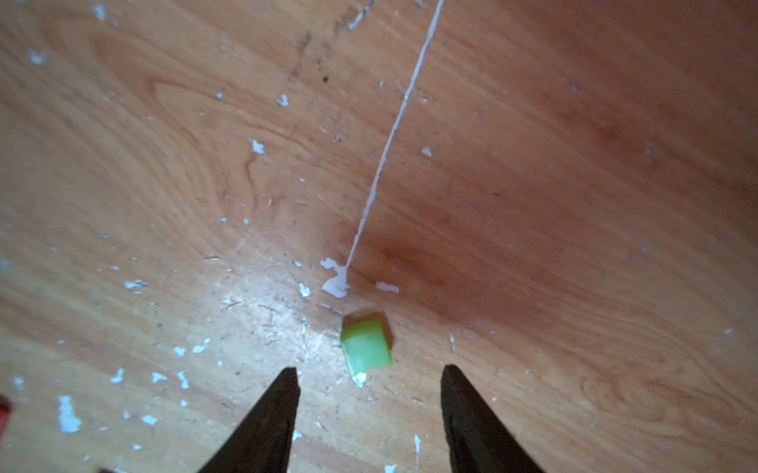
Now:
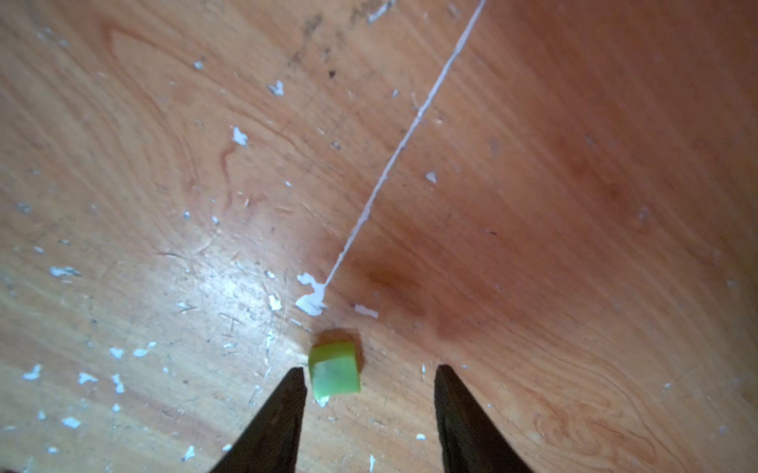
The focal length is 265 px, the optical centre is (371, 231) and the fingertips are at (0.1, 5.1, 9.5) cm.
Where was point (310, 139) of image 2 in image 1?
[315, 138]
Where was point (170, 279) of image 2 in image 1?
[215, 279]
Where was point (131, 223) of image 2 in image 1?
[181, 235]
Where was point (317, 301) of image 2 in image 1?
[341, 283]
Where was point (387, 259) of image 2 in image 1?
[399, 235]
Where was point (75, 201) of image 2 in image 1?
[138, 223]
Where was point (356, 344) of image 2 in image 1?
[383, 321]
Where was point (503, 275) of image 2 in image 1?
[515, 234]
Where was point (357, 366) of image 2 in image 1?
[387, 343]
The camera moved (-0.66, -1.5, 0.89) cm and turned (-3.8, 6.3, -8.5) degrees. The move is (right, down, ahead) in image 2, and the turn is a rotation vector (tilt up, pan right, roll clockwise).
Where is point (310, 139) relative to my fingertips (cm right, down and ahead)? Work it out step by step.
Same point in image 1: (315, 138)
Lens distortion: small
With the camera's turn undone = (315, 138) rotated by (3.8, -6.3, 8.5) degrees = (299, 105)
Disparity in y = 105 - 139 = -34 px
Pixels from centre = 105 - 231 = -126 px
Depth = (focal length * move down - pixels from centre * move ahead) / disparity = (265 * (-1.5) - (-126) * 0.89) / (-34) = (-397.5 - (-112.14)) / (-34) = -285.36 / (-34) = 8.4 cm
Right of the camera ~ -1.9 cm
Down from the camera ~ -2.7 cm
From the fingertips = (right, down, depth) - fingertips = (-1.9, -2.7, 8.4) - (0.1, 5.1, 9.5) = (-2.0, -7.8, -1.1) cm
If I closed now, would that point be between the fingertips? no
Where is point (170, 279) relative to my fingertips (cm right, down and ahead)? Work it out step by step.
Same point in image 1: (215, 279)
Lens distortion: small
With the camera's turn undone = (215, 279) rotated by (3.8, -6.3, 8.5) degrees = (170, 237)
Disparity in y = 237 - 279 = -42 px
Pixels from centre = 237 - 231 = 6 px
Depth = (focal length * move down - pixels from centre * move ahead) / disparity = (265 * (-1.5) - 6 * 0.89) / (-42) = (-397.5 - 5.34) / (-42) = -402.84 / (-42) = 9.6 cm
Right of the camera = (x - centre x) * depth / focal length = (170 - 371) * 9.6 / 265 = -7.3 cm
Down from the camera = (y - centre y) * depth / focal length = (279 - 231) * 9.6 / 265 = 1.7 cm
From the fingertips = (right, down, depth) - fingertips = (-7.3, 1.7, 9.6) - (0.1, 5.1, 9.5) = (-7.4, -3.4, 0.1) cm
If I closed now, would that point be between the fingertips? no
